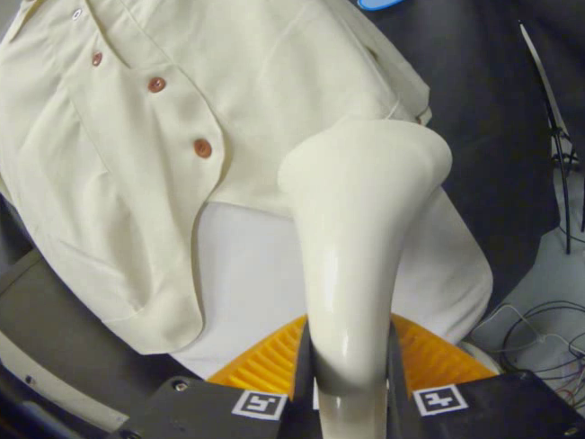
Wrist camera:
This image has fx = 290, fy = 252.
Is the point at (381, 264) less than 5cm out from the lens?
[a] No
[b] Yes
a
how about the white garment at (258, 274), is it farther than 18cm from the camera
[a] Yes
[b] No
a
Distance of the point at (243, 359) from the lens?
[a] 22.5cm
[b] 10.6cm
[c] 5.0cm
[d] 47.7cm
b
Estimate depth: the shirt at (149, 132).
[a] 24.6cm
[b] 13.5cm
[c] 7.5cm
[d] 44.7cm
a
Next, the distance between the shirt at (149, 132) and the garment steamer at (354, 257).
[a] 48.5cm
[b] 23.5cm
b
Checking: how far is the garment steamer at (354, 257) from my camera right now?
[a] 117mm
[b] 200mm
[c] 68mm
a
